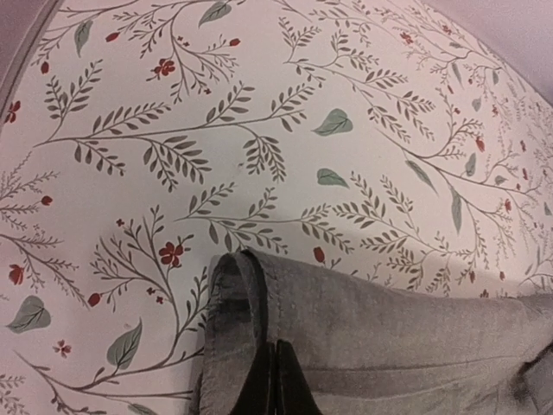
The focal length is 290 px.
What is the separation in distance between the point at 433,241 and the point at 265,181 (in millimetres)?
137

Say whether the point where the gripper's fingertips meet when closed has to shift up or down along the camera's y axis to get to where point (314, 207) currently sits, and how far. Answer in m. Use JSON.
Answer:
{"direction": "up", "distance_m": 0.050}

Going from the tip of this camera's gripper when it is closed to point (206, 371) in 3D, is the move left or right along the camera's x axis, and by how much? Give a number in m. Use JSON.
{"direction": "left", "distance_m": 0.037}

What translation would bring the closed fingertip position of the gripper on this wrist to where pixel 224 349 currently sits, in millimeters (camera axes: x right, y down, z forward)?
(-27, 27, 51)

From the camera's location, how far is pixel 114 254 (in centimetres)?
14.0

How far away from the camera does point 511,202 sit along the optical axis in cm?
24.8

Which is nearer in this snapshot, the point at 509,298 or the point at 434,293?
the point at 434,293

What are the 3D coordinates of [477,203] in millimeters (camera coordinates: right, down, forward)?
(186, 0, 226)

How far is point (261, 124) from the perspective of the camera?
175mm

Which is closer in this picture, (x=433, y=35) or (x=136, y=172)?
(x=136, y=172)

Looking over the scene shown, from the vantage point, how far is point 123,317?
0.445 feet

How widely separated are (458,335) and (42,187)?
0.309 metres

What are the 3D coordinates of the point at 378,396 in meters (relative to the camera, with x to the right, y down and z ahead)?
(0.074, 0.136, 0.169)

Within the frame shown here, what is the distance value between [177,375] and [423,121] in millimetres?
255

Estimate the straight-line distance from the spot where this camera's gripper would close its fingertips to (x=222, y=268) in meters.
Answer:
0.069

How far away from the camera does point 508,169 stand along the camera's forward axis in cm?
25.5

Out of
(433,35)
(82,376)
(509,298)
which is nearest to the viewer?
(82,376)

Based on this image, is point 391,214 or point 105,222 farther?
point 391,214

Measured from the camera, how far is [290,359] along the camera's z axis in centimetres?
7.9

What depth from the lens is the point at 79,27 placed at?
148mm

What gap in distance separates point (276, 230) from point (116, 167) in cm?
9.8

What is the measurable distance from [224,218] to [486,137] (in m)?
0.275

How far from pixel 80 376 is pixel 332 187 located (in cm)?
19.1

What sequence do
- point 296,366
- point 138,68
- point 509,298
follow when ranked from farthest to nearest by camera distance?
point 509,298
point 138,68
point 296,366

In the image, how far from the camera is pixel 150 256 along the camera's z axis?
0.477ft

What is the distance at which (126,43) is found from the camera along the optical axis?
15.7 cm

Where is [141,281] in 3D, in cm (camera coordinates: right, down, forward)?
(-7.0, 4.1, 14.2)
